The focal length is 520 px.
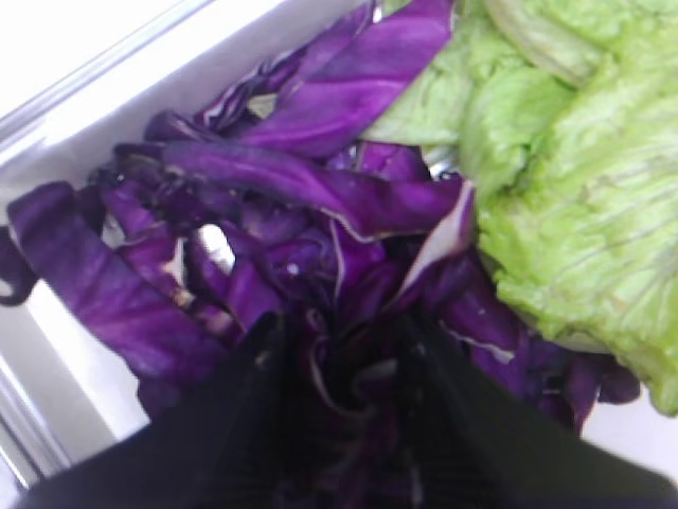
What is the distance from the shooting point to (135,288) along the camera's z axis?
122mm

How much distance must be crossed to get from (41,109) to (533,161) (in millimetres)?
102

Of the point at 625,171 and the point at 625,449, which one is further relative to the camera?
the point at 625,449

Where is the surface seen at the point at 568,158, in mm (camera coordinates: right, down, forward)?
(49, -15, 113)

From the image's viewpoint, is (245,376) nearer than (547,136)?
Yes

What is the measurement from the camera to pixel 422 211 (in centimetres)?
11.2

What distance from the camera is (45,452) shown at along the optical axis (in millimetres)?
137

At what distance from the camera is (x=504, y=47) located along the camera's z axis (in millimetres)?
119

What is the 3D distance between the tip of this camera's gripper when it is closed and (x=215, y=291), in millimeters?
37

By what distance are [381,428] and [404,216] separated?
0.04m

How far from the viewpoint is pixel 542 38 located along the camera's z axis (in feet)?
0.38

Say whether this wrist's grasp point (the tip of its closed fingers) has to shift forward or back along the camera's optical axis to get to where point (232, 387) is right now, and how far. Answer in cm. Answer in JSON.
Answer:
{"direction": "back", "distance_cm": 3.7}

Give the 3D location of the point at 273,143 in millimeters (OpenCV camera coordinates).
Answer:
(-15, -19, 116)

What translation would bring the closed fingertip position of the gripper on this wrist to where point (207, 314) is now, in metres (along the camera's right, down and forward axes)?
(-0.034, -0.007, 0.007)

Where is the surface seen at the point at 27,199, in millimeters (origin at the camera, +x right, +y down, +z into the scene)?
(-66, -6, 110)

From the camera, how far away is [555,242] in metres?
0.12

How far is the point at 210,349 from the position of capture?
4.94 inches

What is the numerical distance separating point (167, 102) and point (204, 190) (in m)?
0.02

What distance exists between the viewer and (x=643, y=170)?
4.70 inches

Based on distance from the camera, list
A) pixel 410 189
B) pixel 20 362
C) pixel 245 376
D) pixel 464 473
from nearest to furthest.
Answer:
1. pixel 464 473
2. pixel 245 376
3. pixel 410 189
4. pixel 20 362

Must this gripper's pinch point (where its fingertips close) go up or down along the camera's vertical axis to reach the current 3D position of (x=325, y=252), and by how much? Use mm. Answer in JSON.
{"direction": "up", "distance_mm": 23}

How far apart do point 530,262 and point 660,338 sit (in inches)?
1.27

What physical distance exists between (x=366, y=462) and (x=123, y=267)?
0.07 m

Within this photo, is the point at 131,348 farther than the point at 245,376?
Yes

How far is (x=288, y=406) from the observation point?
0.355 feet

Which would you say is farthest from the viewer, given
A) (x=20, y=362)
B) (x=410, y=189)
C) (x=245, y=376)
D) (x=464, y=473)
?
(x=20, y=362)
